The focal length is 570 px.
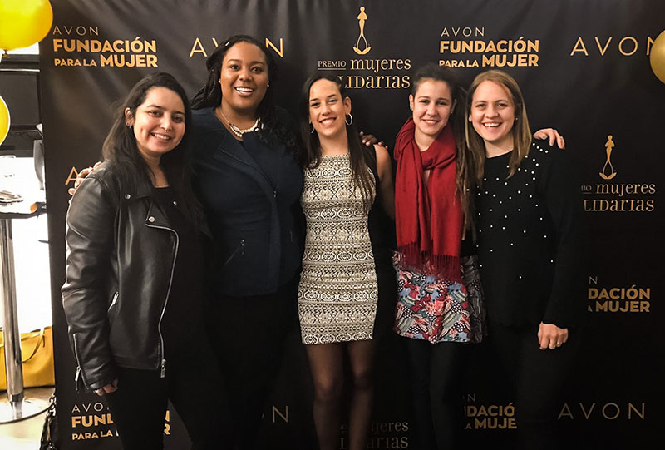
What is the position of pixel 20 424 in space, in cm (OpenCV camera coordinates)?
(-170, 109, 310)

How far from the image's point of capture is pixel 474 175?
7.98 feet

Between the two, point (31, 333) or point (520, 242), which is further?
point (31, 333)

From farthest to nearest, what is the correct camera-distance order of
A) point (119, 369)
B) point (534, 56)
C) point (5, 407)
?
point (5, 407) > point (534, 56) > point (119, 369)

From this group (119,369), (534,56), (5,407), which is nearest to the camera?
(119,369)

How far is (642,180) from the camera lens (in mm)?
2766

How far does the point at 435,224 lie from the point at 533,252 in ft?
1.38

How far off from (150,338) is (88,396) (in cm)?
85

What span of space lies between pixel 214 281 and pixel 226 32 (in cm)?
115

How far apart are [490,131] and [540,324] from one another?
2.71 feet

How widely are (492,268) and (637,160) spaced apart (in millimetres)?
1025

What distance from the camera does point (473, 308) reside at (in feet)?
8.16

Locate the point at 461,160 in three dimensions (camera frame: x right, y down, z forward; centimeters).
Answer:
(56, -28, 246)

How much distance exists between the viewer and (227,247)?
7.99ft

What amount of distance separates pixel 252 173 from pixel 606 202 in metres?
1.72

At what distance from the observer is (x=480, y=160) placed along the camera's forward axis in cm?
241

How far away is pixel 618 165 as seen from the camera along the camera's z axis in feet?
9.02

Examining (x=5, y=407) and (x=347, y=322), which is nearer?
(x=347, y=322)

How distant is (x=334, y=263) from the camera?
244cm

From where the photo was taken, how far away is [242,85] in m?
2.43

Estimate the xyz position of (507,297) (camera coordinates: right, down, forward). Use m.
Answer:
(0.72, 0.30, 2.34)

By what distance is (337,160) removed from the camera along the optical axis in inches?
96.3

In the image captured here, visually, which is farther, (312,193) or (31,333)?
(31,333)
